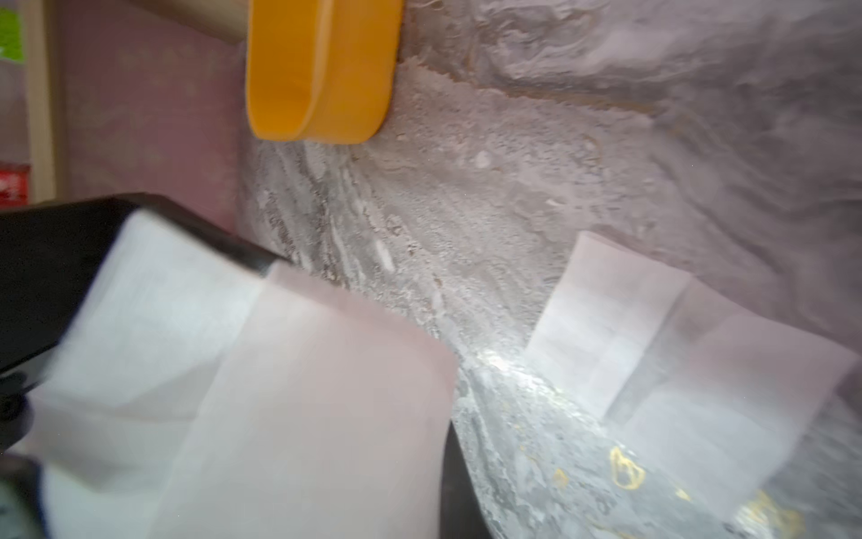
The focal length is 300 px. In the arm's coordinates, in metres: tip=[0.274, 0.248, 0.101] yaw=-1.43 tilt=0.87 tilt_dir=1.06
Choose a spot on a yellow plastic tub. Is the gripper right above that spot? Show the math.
Yellow plastic tub: at (327, 92)
Going straight down, the gripper lands at: (552, 369)
Error right in the picture ≈ -0.121 m
Error up in the picture ≈ 0.159 m
Picture right, in the arm's axes = (cos(yaw), sin(yaw)) = (cos(-1.43), sin(-1.43)) = (0.140, -0.990)
Picture up, in the arm's axes = (-sin(yaw), cos(yaw)) = (0.990, 0.140)
Move = error right * picture right + error up * picture up = -0.121 * (0.140, -0.990) + 0.159 * (0.990, 0.140) = (0.140, 0.142) m
Target = tip + move = (0.274, 0.248) + (0.140, 0.142) = (0.414, 0.390) m
Length of the move = sqrt(0.140^2 + 0.142^2) = 0.199 m
Lined up (within 0.02 m)? 0.199 >= 0.02, so no
